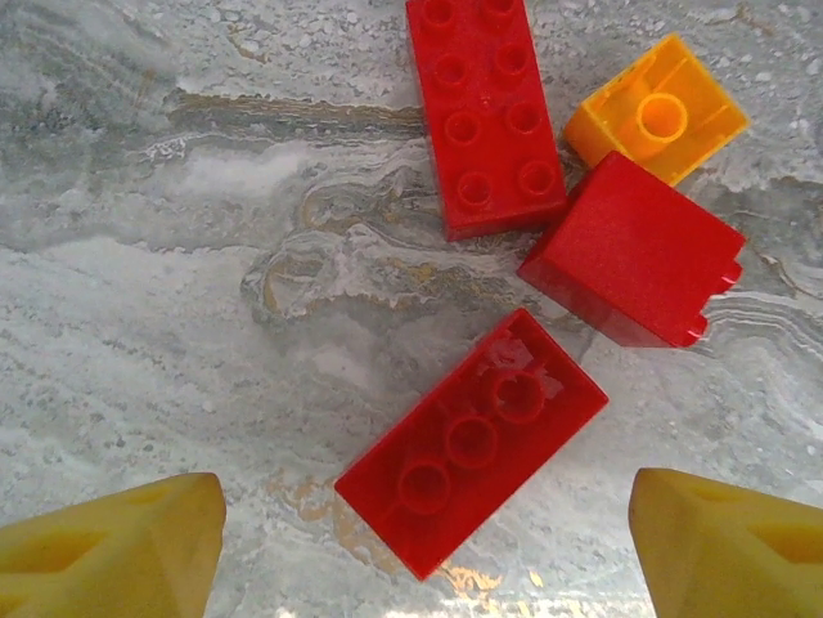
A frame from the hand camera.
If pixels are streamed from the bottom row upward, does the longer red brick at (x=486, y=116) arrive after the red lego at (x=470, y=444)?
yes

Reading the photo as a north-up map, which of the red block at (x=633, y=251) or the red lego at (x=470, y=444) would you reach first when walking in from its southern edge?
the red lego

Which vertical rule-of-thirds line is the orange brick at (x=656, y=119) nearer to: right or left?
right

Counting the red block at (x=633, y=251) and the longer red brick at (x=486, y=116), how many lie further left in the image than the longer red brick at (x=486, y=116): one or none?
none

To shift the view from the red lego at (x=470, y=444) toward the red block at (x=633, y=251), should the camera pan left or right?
right

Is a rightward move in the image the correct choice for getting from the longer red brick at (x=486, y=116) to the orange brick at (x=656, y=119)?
yes

